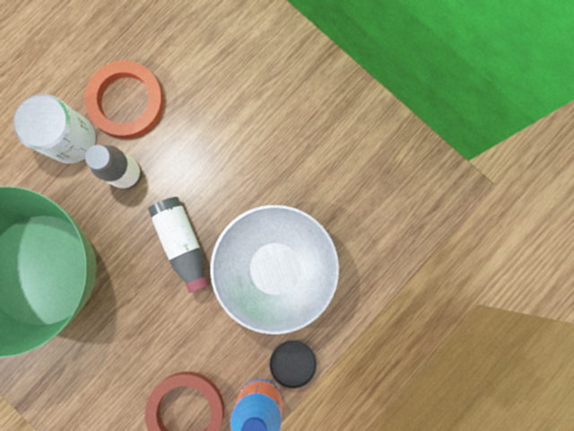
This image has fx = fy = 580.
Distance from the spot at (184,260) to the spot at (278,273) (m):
0.137 metres
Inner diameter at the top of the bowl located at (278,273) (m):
0.168 metres
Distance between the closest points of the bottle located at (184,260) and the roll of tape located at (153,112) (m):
0.110 metres
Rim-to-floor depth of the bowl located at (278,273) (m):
0.052 metres
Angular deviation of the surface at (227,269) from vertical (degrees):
46°
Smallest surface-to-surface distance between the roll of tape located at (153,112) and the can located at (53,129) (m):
0.006 metres
